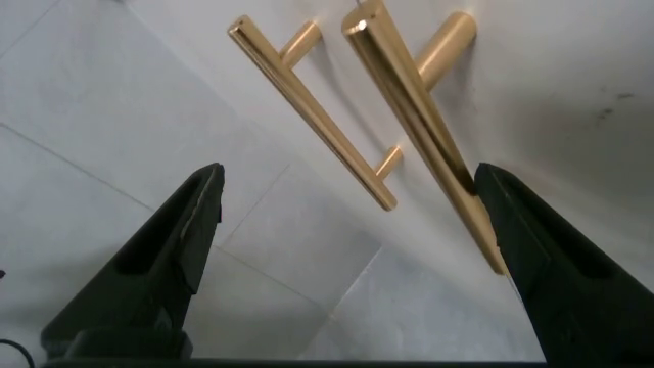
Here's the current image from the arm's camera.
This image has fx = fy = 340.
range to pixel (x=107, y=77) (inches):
16
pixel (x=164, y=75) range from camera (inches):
17
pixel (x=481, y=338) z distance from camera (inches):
25
